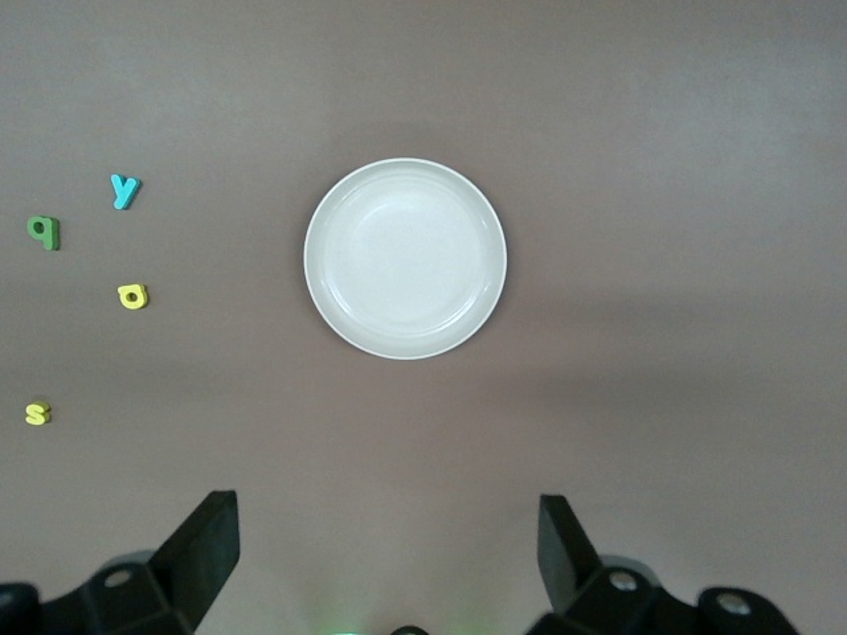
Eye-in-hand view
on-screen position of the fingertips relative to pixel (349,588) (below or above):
above
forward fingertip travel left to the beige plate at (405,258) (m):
0.369
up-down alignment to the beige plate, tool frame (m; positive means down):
-0.079
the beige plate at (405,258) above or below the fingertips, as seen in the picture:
above
